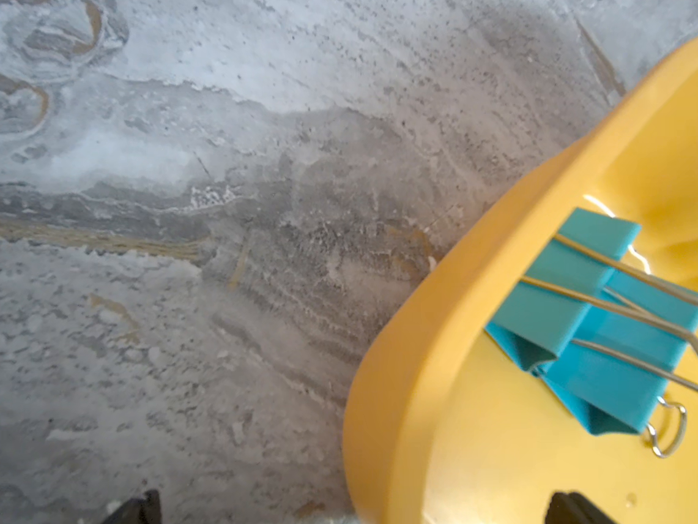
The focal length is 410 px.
Query: What's the distance between the spot at pixel (317, 238) and the spot at pixel (593, 227) (meters)?
Result: 0.085 meters
Query: Report the depth value at the spot at pixel (593, 227). Report lengths in meters.
Result: 0.127 meters
Query: The spot at pixel (508, 46) vs the spot at pixel (97, 164): how much deeper into the scene is the first (meters)?
Result: 0.041 meters
Query: Compute the norm of the vector from the spot at pixel (165, 286) to the spot at pixel (623, 114). Report lengths in meters.
Result: 0.111 meters
Query: Find the distance between the spot at pixel (317, 238) and the camera. Report lengths in meters.
Result: 0.124 meters
Query: distance camera the spot at pixel (165, 286)
Report lengths in meters.
Result: 0.111 meters
Query: Which is further off, the spot at pixel (149, 232) or the spot at pixel (623, 114)?
Result: the spot at pixel (149, 232)
